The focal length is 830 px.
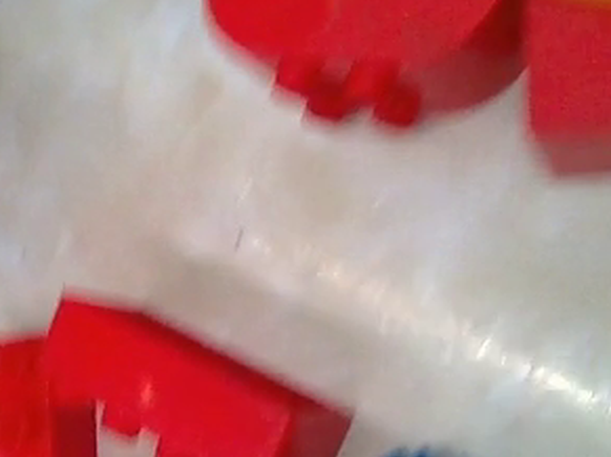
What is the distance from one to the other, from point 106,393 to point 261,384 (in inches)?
1.33

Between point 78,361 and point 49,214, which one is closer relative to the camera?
point 78,361

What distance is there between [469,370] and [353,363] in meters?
0.03

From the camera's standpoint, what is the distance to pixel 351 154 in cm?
19.5

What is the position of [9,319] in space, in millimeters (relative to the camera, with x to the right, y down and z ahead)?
(-85, 26, 227)

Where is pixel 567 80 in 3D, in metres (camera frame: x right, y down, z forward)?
(0.042, -0.024, 0.148)

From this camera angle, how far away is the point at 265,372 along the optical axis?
0.615ft

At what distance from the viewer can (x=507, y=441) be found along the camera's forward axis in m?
0.17

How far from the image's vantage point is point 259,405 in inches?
6.18

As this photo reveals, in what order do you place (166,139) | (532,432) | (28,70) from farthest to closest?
(28,70), (166,139), (532,432)

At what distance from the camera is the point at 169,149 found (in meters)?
0.22

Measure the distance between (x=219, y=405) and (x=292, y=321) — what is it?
0.121 feet

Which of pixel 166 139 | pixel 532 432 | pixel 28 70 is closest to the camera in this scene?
pixel 532 432

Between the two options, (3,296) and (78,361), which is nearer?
(78,361)

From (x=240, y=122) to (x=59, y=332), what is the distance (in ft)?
0.23

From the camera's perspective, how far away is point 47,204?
0.752 ft

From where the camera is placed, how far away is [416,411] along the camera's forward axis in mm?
177

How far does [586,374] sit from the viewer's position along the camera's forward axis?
0.17m

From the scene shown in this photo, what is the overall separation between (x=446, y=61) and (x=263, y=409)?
72 mm

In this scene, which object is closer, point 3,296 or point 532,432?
point 532,432

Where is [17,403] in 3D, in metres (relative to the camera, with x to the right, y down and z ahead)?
(-0.072, 0.044, 0.196)

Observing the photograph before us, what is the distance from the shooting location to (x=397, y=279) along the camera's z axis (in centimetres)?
18.5

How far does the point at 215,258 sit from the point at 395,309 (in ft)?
0.15
